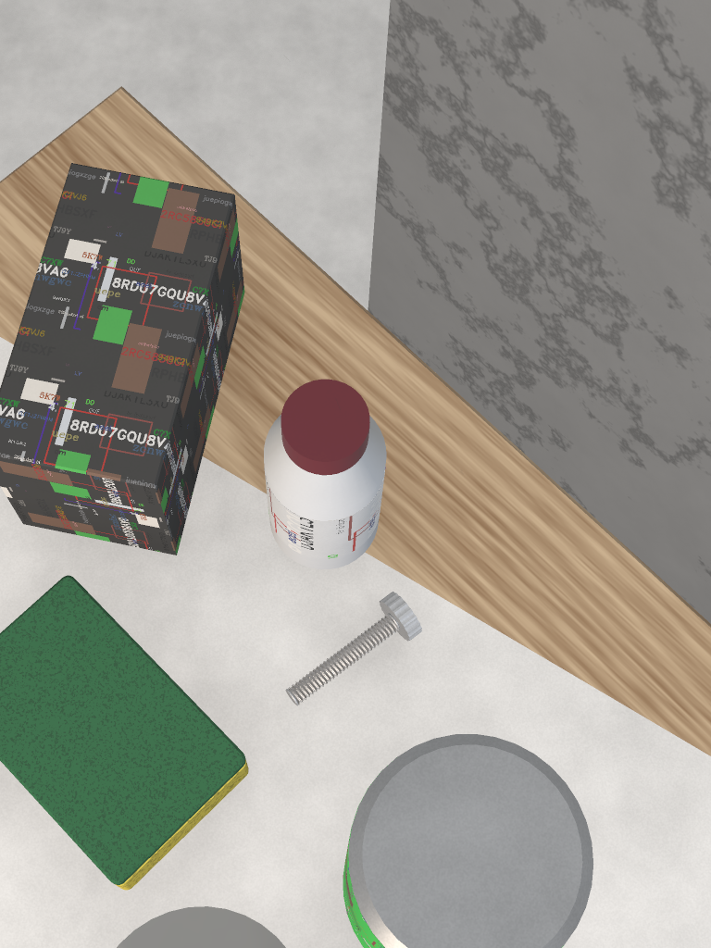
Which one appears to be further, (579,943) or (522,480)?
(522,480)

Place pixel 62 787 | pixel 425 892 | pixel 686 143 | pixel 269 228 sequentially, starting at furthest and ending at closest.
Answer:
1. pixel 686 143
2. pixel 269 228
3. pixel 62 787
4. pixel 425 892

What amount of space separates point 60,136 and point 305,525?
233 millimetres

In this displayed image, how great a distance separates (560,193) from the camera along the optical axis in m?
0.828

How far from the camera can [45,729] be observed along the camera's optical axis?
526 millimetres

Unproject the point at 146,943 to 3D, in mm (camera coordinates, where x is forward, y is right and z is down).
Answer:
(409, -58, 132)

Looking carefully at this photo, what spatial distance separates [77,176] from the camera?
0.546 m

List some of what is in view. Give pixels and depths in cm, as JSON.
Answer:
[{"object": "sponge", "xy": [106, 735], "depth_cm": 52.6}, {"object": "bolt", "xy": [360, 645], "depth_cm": 55.8}]

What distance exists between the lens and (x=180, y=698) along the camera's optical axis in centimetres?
53.1

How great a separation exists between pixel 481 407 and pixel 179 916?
0.764 meters

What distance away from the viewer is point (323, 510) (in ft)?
1.681

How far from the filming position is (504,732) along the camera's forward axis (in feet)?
1.836

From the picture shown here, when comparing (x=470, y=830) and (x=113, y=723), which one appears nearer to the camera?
(x=470, y=830)

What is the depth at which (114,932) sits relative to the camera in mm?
531

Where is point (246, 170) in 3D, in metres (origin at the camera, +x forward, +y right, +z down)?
(1.653, -0.123, -0.343)

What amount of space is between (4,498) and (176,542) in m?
0.075

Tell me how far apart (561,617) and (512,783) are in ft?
0.466

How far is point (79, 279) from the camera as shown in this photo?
0.531m
